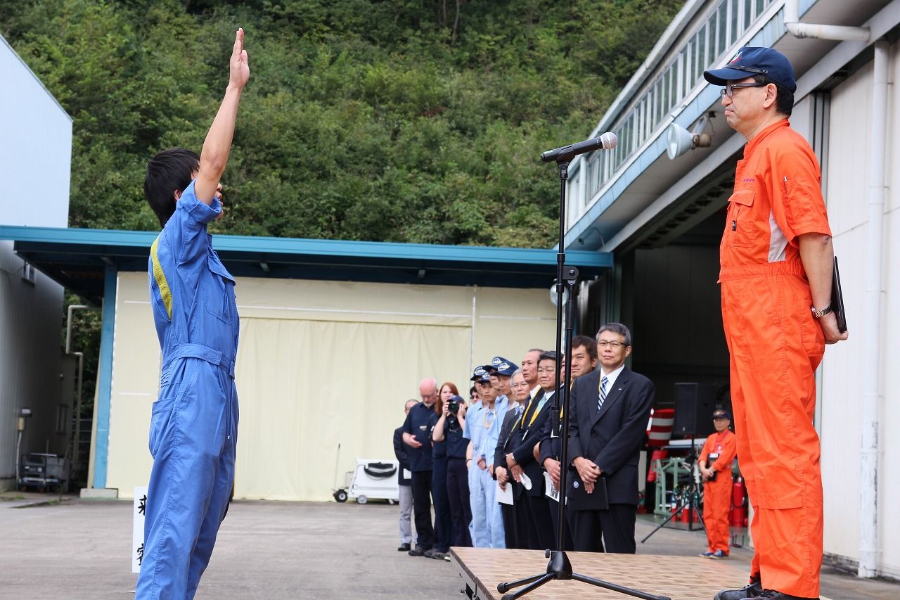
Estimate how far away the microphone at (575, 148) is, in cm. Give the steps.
Opposite edges: (541, 160), (617, 138)
Physical size parallel to the image plane ≈ 32.7 cm
Size in the image = √((617 - 541)² + (160 - 138)²) = 79 px
Focal length ≈ 1060 px
Distance from the camera = focal length × physical size / size in the image = 1060 × 32.7 / 79 = 438.8 cm
